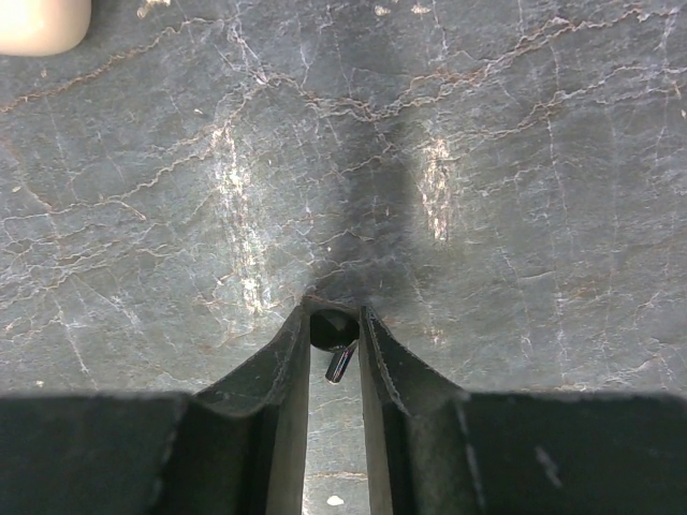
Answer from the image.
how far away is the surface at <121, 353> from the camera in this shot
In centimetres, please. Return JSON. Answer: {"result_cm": 16}
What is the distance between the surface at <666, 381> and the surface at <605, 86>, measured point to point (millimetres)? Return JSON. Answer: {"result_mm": 112}
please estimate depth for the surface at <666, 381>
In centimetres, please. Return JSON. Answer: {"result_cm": 16}
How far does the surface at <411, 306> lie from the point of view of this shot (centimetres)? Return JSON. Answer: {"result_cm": 15}
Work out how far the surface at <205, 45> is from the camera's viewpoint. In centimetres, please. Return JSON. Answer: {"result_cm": 12}
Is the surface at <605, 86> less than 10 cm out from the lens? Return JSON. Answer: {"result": false}
